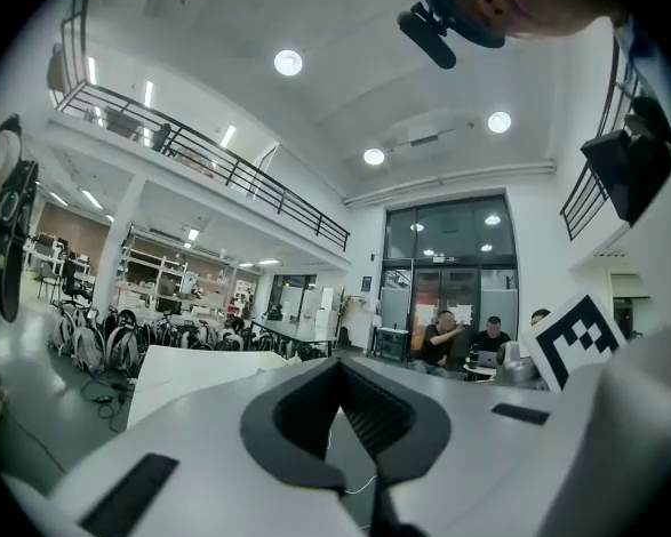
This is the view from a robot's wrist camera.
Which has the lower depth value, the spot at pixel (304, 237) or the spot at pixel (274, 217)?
the spot at pixel (274, 217)
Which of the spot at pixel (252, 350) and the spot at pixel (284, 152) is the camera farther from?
the spot at pixel (284, 152)
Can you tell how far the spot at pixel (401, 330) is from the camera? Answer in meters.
roughly 3.62 meters
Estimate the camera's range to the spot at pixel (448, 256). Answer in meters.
roughly 3.58 meters
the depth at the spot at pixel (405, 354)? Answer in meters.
roughly 3.50 meters
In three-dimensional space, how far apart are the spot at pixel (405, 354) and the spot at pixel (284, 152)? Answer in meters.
roughly 5.56 meters
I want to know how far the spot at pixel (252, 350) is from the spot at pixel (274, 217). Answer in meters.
roughly 2.41 meters
